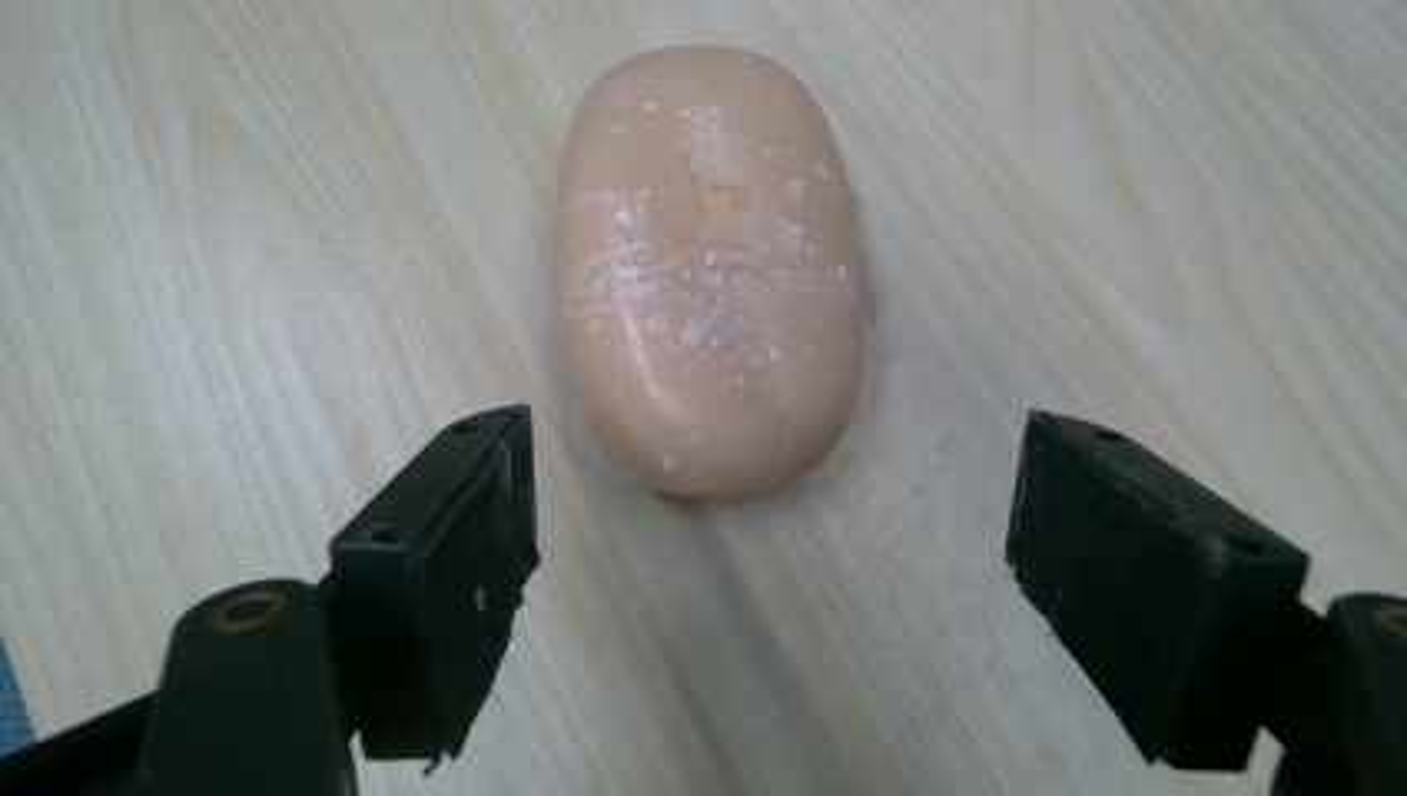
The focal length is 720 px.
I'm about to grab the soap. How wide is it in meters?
0.056
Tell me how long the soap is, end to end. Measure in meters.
0.089
